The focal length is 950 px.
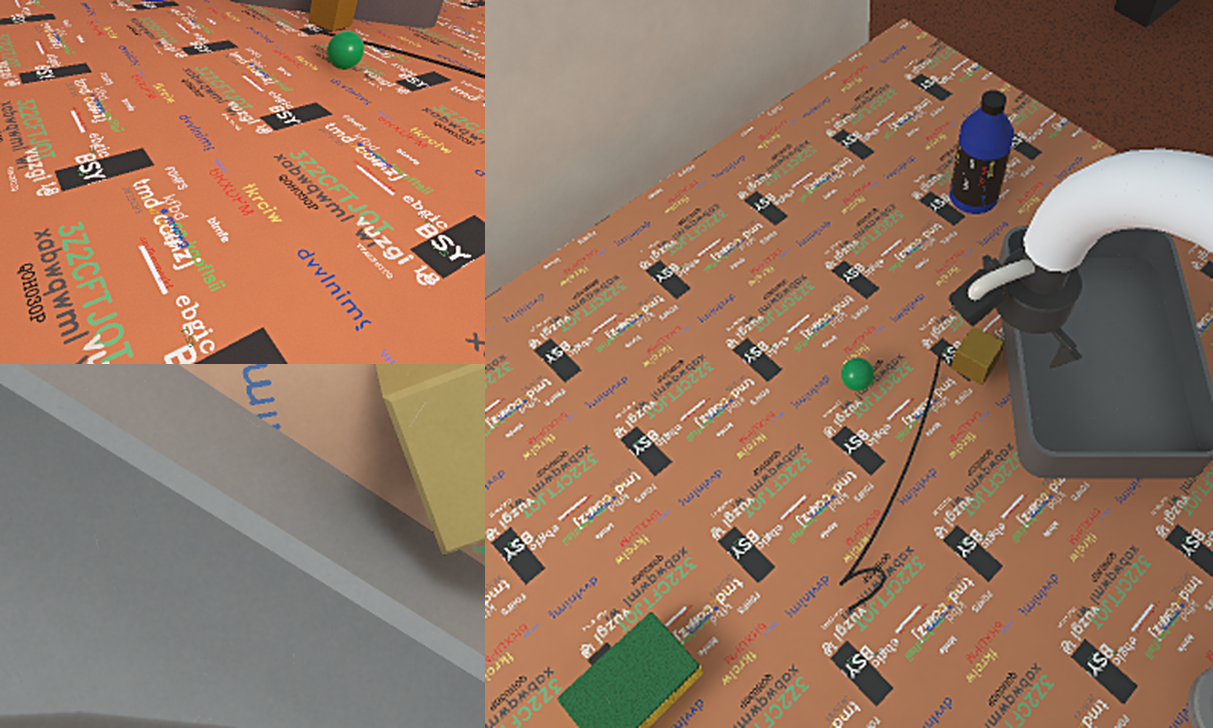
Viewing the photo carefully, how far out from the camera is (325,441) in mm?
261

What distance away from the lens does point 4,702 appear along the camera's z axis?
30.4 cm

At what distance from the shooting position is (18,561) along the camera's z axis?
0.281m

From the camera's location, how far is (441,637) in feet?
0.716
